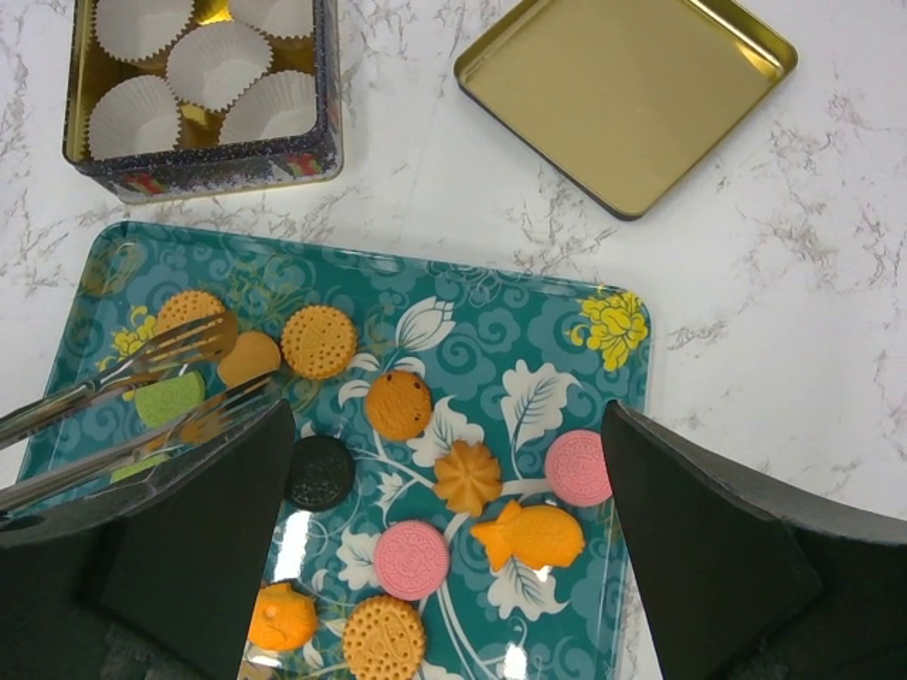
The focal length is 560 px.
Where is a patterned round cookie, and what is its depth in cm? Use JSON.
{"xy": [383, 633], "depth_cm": 31.1}
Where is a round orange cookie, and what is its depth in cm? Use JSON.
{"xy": [398, 400], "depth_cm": 34.2}
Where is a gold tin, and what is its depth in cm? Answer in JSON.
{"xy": [621, 91], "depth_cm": 38.7}
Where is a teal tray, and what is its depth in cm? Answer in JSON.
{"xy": [525, 357], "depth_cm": 35.0}
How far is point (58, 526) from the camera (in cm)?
7.3
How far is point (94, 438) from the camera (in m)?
0.361
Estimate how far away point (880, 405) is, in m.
0.332
